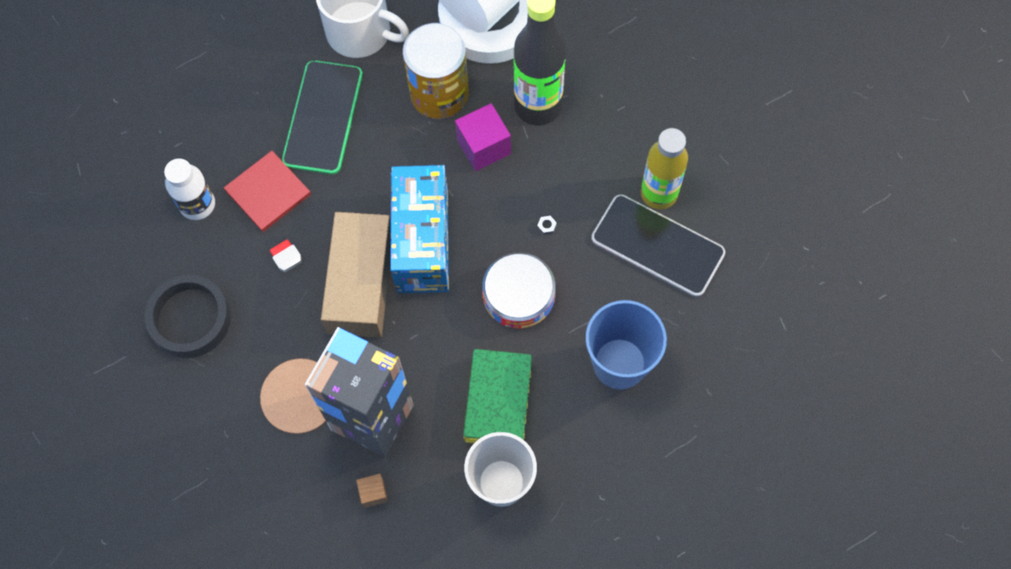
> Need depth of the box at (357, 274) from the camera. Round it.
About 1.4 m.
> How far does the camera sit from the bottle at (539, 65)? Round it.
1.4 m, roughly.
> I'd like the distance from the camera to the cup at (500, 468). Round it.
Estimated at 1.4 m.
> is the surface at (644, 187) closer than 0.6 m to the camera
(Y/N)
N
> How far is the surface at (811, 476) from me, looking through this camera? Round it.
Estimated at 1.4 m.
> Calculate the distance from the bottle at (539, 65) to the cup at (500, 468). Round it.
I get 0.5 m.
> Less than 0.7 m between the lens and the surface at (407, 266)? (Y/N)
N
> Please tell me the depth of the surface at (650, 310) as seen from the camera. Round it.
The depth is 1.4 m.
